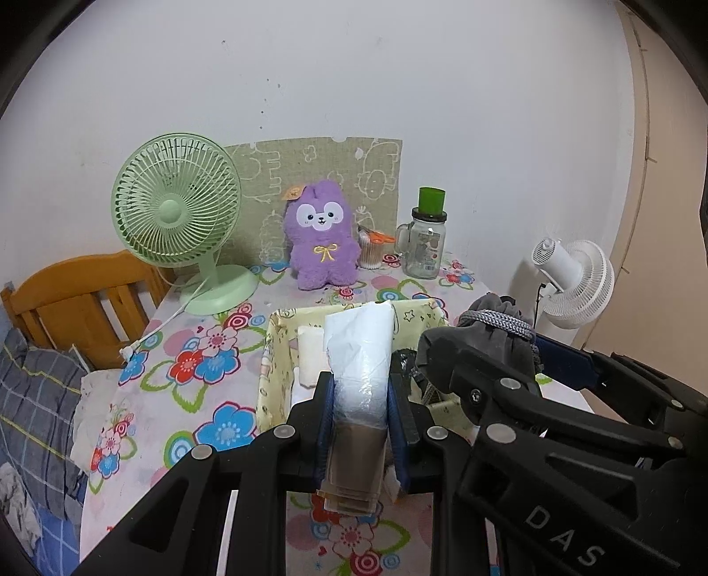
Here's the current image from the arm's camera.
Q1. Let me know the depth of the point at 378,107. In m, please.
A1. Close to 0.467 metres.

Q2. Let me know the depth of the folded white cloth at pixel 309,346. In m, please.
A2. Close to 0.301 metres.

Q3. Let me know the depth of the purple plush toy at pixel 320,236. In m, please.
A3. Close to 0.497 metres.

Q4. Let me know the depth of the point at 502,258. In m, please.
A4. Close to 0.761 metres.

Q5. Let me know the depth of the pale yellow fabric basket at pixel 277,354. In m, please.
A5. Close to 0.271 metres.

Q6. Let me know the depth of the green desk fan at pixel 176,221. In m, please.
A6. Close to 0.312 metres.

